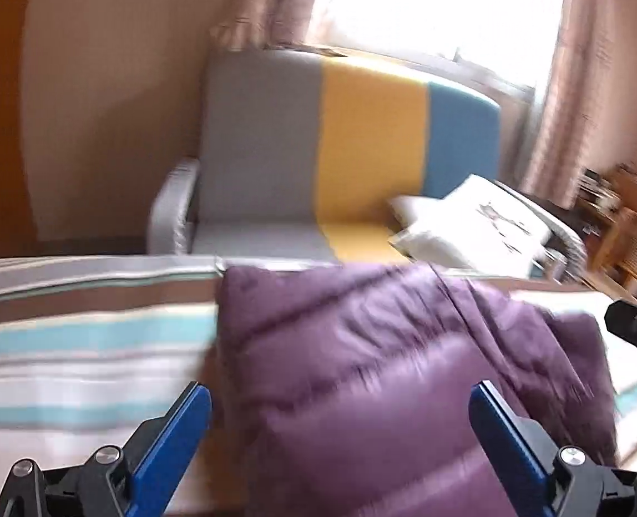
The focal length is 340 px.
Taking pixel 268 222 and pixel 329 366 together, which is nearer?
pixel 329 366

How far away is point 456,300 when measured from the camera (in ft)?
0.67

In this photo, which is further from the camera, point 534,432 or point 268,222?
point 268,222

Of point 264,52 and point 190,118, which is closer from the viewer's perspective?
point 264,52

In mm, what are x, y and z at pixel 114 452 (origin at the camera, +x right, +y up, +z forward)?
(-52, -47, 64)

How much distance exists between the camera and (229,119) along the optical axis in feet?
3.15

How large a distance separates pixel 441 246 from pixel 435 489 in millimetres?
696

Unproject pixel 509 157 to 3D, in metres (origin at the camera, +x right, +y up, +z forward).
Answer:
(0.974, 0.549, 1.518)

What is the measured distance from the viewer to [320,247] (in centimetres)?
93.5

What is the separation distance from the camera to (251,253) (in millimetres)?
874

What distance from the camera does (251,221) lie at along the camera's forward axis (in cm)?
103.8

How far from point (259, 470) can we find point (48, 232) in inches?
68.78

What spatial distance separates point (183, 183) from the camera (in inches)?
30.72

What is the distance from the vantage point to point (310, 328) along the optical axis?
19.5 cm

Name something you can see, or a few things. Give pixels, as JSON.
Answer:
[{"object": "bed", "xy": [32, 355]}]

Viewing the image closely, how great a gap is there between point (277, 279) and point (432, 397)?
13.5 centimetres

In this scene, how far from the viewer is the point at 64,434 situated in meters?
0.19

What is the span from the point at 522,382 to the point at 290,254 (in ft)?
2.47
